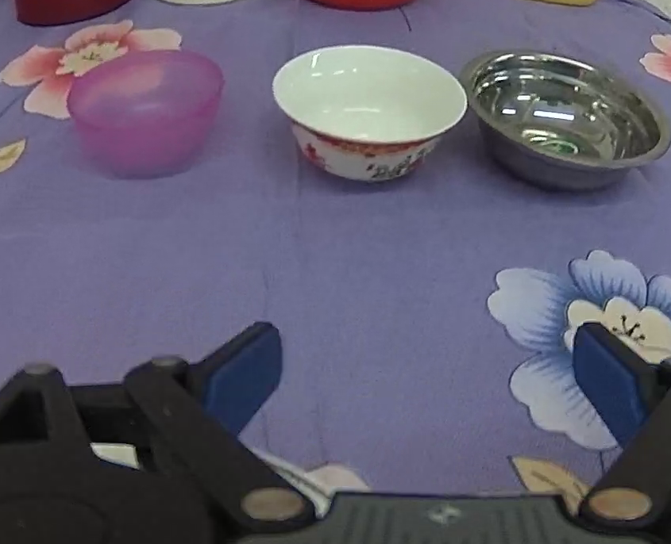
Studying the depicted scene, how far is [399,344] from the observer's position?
10.67 inches

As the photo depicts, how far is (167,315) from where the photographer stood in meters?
0.275

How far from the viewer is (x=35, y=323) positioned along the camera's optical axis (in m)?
0.264

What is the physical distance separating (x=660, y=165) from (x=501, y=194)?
0.140 m

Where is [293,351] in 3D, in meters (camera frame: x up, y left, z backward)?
(-0.036, 0.019, -0.266)

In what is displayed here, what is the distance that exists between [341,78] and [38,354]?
246 millimetres

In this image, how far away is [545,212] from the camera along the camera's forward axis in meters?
0.339

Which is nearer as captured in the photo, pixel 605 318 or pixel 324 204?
pixel 605 318

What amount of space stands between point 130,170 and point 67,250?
67 millimetres

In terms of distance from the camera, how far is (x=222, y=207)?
12.94 inches

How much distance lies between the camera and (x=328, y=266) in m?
0.302

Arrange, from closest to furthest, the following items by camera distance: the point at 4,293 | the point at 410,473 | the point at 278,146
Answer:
the point at 410,473 < the point at 4,293 < the point at 278,146

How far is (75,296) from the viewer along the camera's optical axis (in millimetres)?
277

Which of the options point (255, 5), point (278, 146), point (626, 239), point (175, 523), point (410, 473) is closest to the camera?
point (175, 523)

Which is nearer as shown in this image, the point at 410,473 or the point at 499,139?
the point at 410,473

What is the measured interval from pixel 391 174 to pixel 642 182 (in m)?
0.179

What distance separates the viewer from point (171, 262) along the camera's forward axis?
0.298 metres

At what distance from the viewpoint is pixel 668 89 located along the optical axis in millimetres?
467

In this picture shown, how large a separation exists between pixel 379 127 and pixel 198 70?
12.3 cm

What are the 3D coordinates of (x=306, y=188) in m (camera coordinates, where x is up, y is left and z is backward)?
(0.048, 0.017, -0.344)

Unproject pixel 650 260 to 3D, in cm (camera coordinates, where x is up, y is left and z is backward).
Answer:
(0.3, -18.2, -31.2)

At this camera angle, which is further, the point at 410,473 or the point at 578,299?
the point at 578,299

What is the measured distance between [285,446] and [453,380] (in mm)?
80
